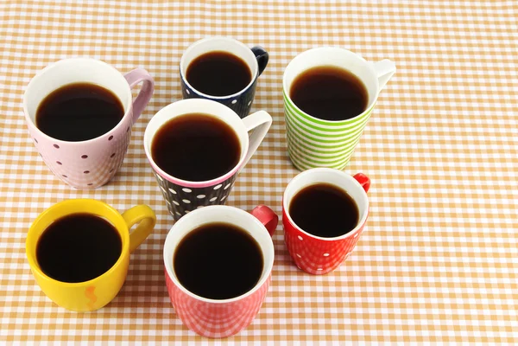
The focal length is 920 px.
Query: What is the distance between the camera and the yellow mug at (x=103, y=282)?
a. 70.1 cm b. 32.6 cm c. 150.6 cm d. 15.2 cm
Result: a
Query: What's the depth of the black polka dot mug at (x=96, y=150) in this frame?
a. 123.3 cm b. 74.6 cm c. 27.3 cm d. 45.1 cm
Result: b
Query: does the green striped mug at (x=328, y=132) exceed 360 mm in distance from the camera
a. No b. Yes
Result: b
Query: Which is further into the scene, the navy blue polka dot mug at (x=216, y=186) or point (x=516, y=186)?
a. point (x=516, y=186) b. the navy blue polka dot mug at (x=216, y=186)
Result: a
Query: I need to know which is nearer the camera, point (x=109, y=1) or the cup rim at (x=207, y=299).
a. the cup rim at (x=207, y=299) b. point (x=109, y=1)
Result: a
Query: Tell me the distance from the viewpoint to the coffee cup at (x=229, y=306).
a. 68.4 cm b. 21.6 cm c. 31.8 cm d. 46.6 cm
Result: a
